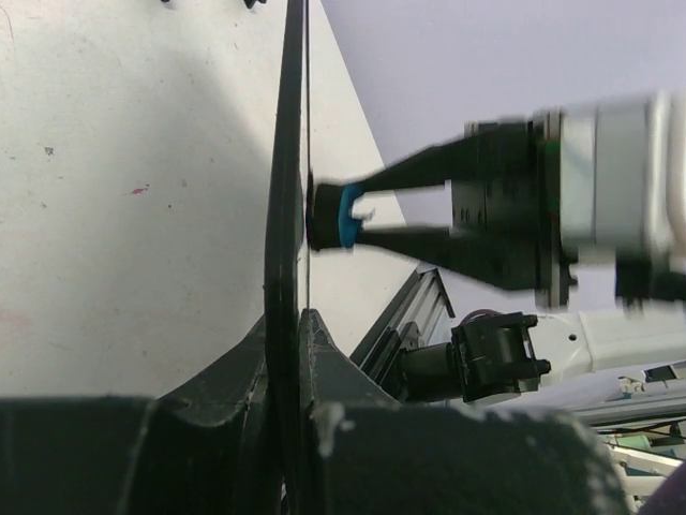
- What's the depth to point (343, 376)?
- ~8.9 centimeters
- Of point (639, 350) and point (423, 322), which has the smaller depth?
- Point (639, 350)
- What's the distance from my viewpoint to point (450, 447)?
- ~3.2 centimeters
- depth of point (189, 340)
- ~27.2 centimeters
